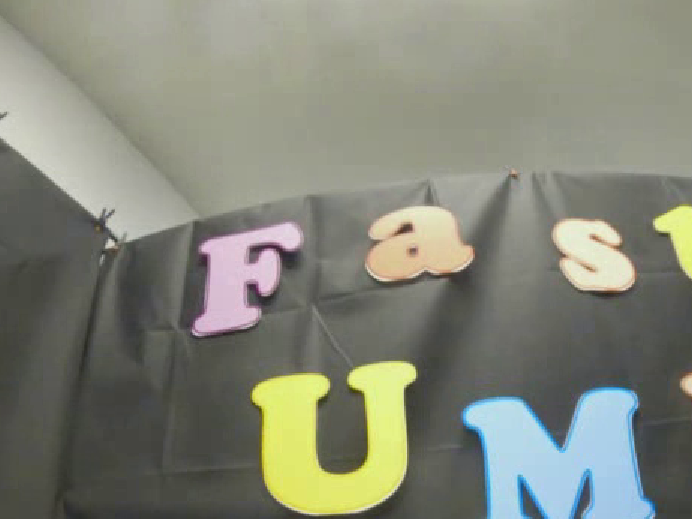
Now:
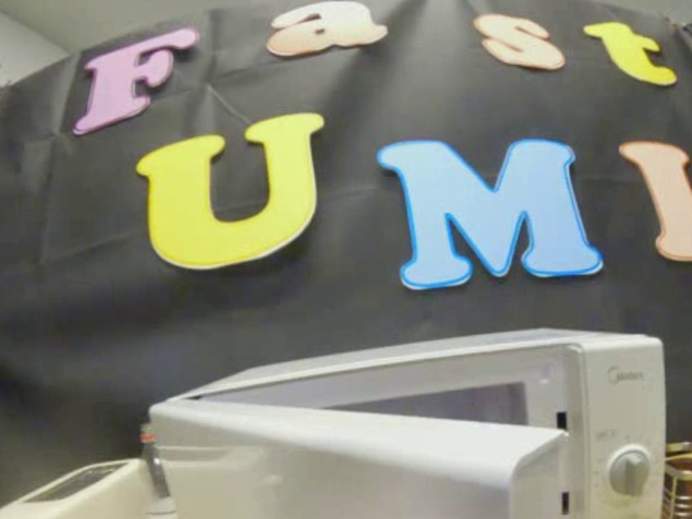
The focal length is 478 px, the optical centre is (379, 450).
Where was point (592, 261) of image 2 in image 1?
[645, 513]
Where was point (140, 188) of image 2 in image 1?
[254, 418]
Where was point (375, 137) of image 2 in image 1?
[461, 386]
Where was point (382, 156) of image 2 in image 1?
[466, 415]
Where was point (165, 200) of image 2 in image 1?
[277, 439]
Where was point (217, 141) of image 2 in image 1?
[323, 383]
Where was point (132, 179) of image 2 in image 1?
[247, 404]
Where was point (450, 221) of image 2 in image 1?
[521, 483]
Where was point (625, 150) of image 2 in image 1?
[685, 384]
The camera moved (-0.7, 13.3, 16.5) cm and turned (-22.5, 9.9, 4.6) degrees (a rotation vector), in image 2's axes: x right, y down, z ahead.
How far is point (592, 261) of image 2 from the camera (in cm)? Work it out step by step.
In image 1: (645, 513)
Lens distortion: too large to triangulate
Depth by eye ≈ 72.2 cm
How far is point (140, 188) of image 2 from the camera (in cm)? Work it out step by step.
In image 1: (254, 418)
Lens distortion: too large to triangulate
Depth by eye ≈ 66.4 cm
